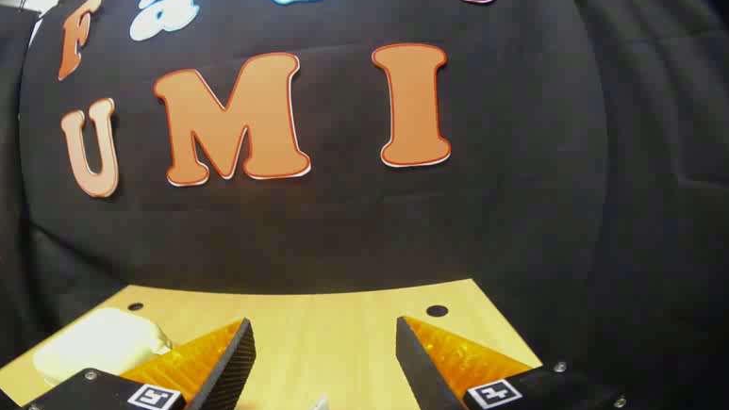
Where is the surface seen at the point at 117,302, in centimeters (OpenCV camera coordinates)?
(-75.2, 36.9, 66.7)

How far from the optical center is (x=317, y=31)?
54.2 centimetres

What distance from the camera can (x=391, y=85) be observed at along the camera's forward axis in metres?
0.588

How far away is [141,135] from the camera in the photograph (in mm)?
590

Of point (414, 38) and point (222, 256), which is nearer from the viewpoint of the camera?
point (414, 38)

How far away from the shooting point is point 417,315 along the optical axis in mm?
621

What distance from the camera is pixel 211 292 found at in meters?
0.759

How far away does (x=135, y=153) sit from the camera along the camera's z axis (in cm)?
60.2

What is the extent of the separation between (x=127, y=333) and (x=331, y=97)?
65.0cm

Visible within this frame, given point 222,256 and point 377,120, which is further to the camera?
point 222,256

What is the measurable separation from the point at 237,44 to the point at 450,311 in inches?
32.31

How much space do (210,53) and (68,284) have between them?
3.286 feet

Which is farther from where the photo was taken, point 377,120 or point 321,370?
point 377,120

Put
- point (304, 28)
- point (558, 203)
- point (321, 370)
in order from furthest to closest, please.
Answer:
1. point (558, 203)
2. point (304, 28)
3. point (321, 370)

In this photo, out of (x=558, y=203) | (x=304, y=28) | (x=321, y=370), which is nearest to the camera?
(x=321, y=370)

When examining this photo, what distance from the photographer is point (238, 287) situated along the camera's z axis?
2.457 ft

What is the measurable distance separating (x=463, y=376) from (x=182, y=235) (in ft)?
2.573

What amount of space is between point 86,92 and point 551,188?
1.300 metres

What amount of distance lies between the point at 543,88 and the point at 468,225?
16.73 inches

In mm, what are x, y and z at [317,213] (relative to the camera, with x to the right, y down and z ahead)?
(-106, 22, 677)

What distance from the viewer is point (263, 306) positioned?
0.699 meters

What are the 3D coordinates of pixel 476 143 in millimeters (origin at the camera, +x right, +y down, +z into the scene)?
(255, -150, 634)

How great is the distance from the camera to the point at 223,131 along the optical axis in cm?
60.1
